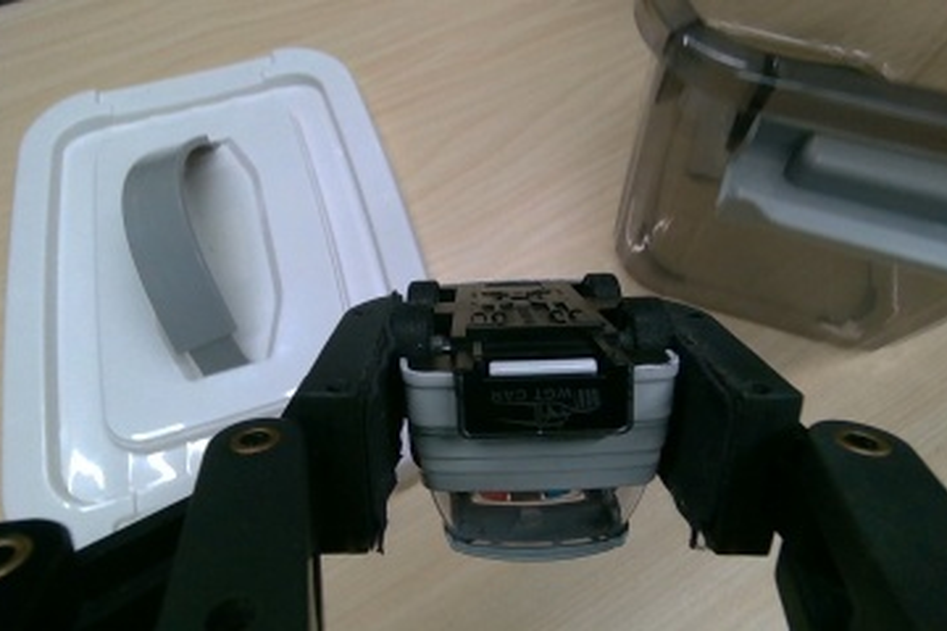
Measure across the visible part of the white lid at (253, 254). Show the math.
Physical size ≈ 17.3 cm
Edge pixels: (6, 347), (398, 200)
Apparent size = sqrt((398 - 6)^2 + (347 - 200)^2) = 419 px
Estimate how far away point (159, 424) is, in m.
0.215
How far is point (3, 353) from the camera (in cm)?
23.1
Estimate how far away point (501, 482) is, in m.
0.089
